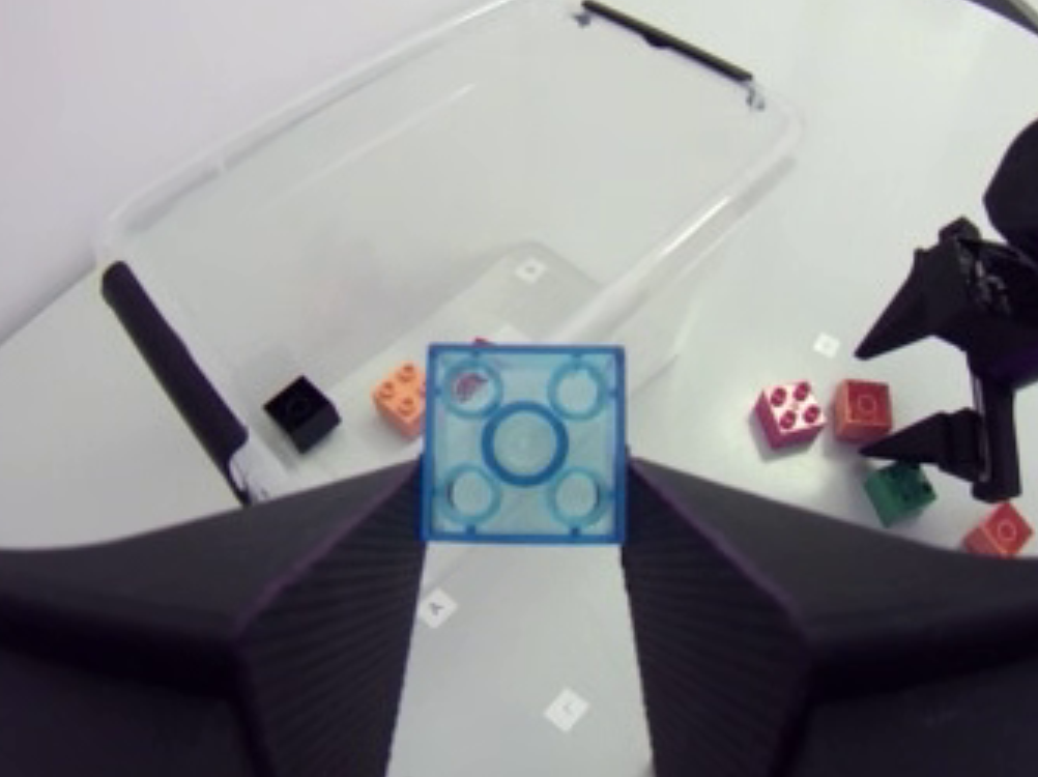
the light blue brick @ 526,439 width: 3.1 cm
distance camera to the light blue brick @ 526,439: 10.6 cm
